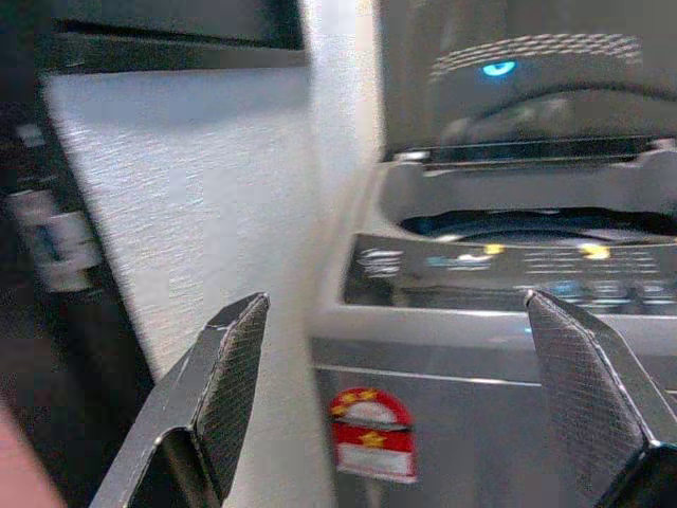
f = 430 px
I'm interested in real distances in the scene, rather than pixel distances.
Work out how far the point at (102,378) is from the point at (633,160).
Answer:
roughly 27.3 inches
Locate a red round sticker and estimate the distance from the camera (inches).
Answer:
(371,434), 15.9 inches
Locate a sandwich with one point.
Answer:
sandwich not visible
